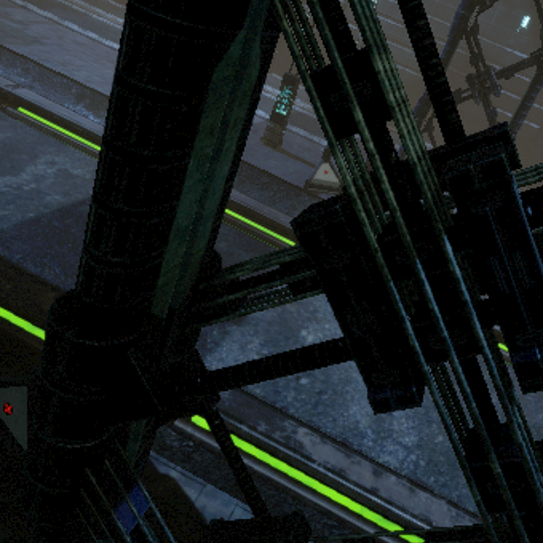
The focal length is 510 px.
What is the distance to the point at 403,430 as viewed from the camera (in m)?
9.48

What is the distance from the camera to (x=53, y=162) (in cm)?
1412

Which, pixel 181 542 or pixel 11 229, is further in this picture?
pixel 11 229

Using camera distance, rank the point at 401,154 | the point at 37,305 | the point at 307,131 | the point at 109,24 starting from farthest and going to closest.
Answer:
1. the point at 109,24
2. the point at 307,131
3. the point at 401,154
4. the point at 37,305

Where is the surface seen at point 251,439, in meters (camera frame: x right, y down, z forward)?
(-0.23, 2.38, 7.57)

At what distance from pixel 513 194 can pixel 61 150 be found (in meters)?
15.1

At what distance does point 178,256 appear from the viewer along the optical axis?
2.59m

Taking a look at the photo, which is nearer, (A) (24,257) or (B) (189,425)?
(B) (189,425)

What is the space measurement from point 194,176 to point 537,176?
1530mm

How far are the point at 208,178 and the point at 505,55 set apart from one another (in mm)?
26527

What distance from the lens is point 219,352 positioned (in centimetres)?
984

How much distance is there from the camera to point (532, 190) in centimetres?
224

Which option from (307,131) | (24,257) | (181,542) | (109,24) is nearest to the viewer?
(181,542)

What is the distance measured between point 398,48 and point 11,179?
20499mm

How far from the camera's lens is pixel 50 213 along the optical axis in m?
12.1

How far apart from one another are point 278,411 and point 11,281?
4695 millimetres

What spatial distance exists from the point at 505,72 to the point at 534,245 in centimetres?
1457

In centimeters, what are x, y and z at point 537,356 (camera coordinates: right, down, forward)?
(91, 29, 166)

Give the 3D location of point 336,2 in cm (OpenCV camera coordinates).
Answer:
(21, -86, 156)

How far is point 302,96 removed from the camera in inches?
1033

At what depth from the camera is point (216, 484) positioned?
7212mm

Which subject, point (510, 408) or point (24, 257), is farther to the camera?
point (24, 257)

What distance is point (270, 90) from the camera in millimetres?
25101
